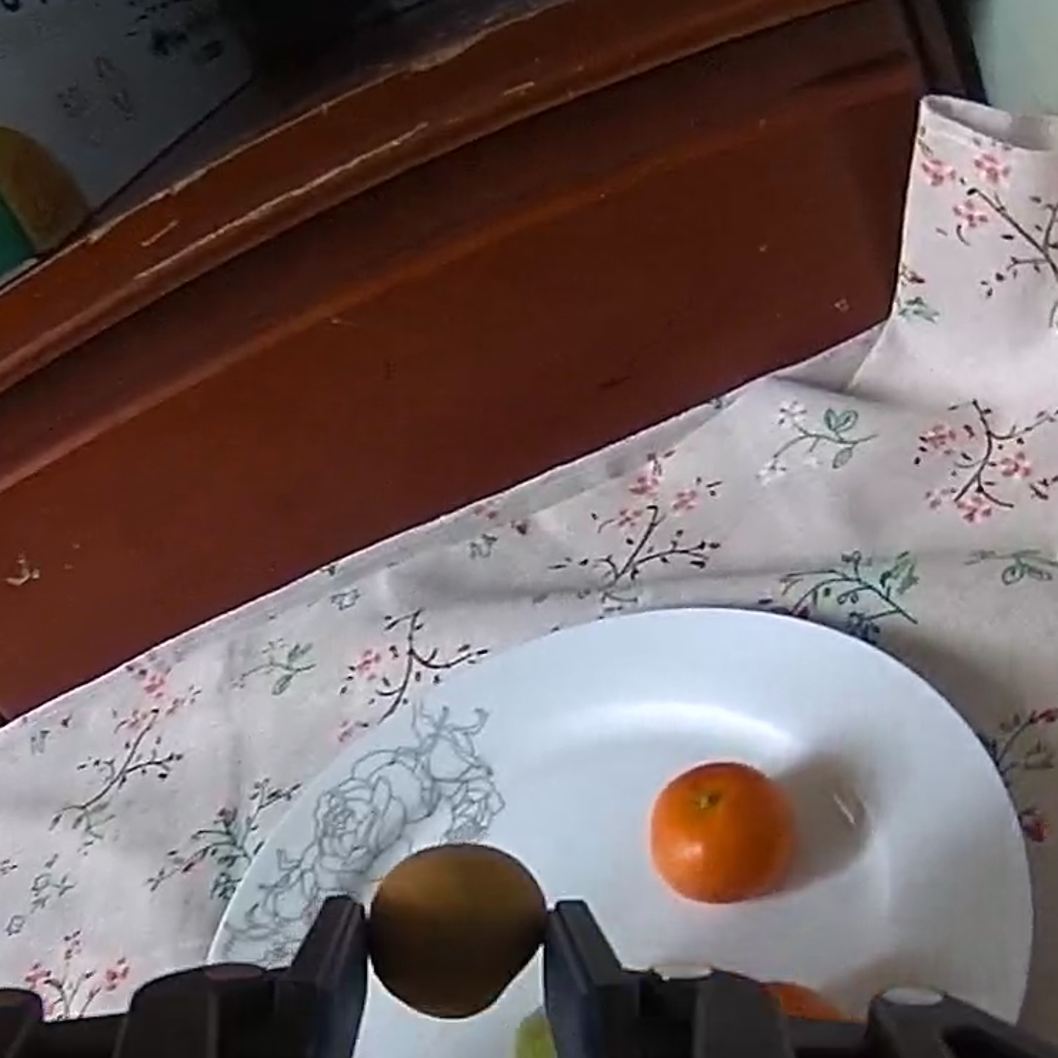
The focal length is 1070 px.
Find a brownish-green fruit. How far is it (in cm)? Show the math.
Pixel: (457, 927)
Edge pixels: (393, 995), (509, 855)
Size in pixels = √((509 − 393)² + (995 − 855)²) = 182 px
Real size ≈ 2.5 cm
Depth = focal length × real size ÷ size in pixels = 1070 × 2.5 ÷ 182 = 14.7 cm
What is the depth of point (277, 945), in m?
0.280
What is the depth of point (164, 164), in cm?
35.7
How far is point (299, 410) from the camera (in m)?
0.357
